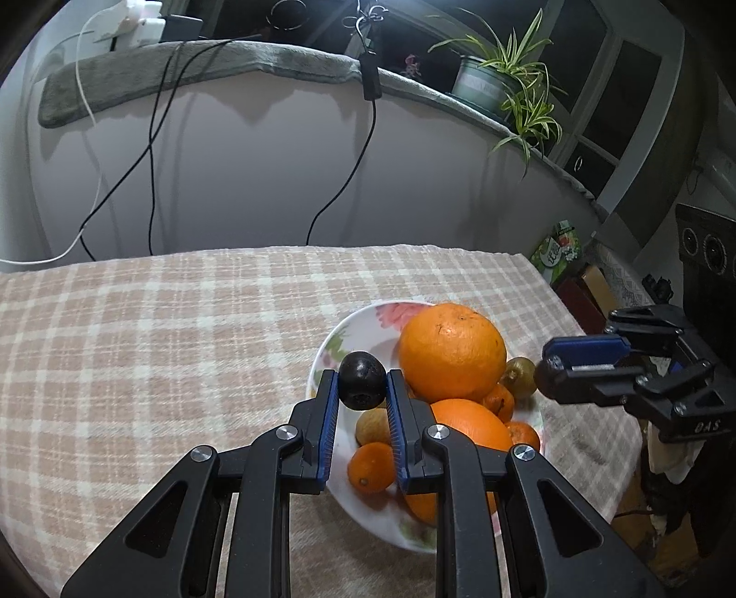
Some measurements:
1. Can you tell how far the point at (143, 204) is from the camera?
About 28.9 centimetres from the camera.
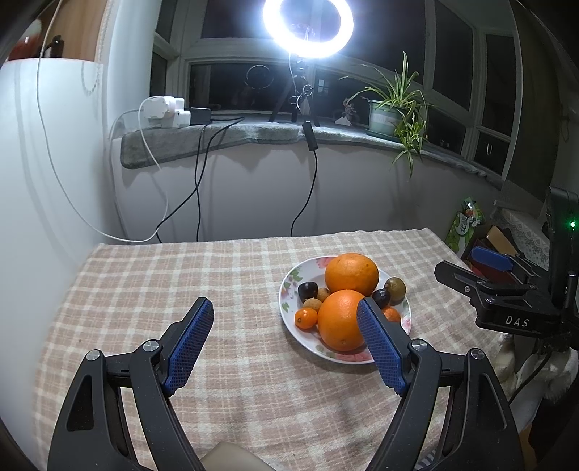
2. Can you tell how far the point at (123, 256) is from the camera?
About 33.1 centimetres from the camera.
